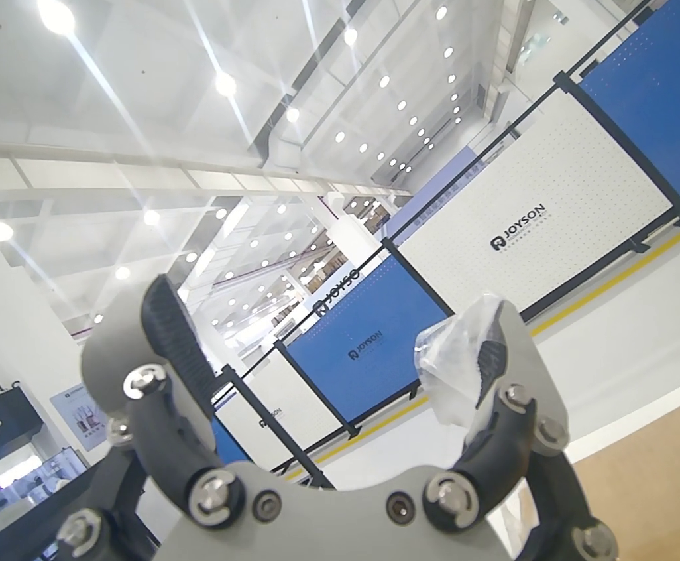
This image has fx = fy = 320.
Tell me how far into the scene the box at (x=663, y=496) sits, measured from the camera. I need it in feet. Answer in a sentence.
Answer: It's 0.6 ft away.
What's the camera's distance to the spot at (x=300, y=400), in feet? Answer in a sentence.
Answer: The depth is 10.4 ft.
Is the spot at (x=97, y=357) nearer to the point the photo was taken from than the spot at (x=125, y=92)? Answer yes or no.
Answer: yes
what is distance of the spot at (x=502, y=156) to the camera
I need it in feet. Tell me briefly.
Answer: 6.8 ft or so.
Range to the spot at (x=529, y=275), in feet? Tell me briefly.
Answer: 7.3 ft.
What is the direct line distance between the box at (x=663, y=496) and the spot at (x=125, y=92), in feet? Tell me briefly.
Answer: Straight line: 18.4 ft.
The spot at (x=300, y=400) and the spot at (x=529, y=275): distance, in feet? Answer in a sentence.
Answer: I get 7.7 ft.
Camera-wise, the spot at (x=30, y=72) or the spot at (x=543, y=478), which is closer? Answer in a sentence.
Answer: That would be the spot at (x=543, y=478).
